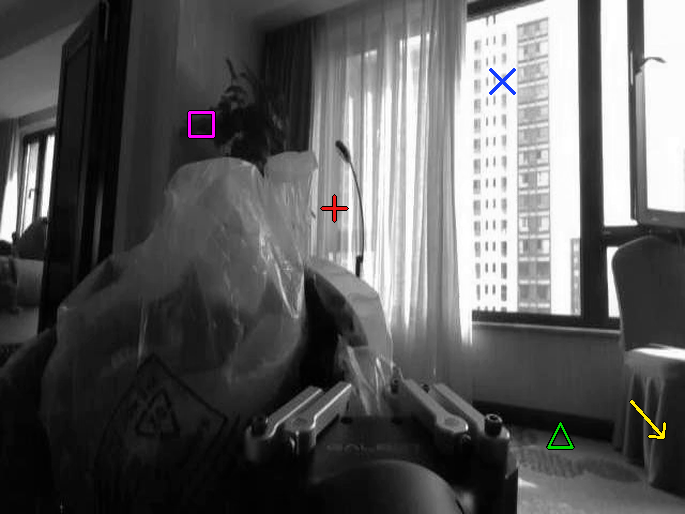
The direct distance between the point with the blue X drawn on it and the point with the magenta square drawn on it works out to 211 cm.
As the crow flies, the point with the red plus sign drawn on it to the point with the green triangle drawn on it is 189 cm.
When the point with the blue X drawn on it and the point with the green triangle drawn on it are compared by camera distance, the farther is the point with the blue X drawn on it.
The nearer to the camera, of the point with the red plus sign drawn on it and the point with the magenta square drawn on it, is the point with the magenta square drawn on it.
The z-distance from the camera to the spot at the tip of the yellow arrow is 147 cm.
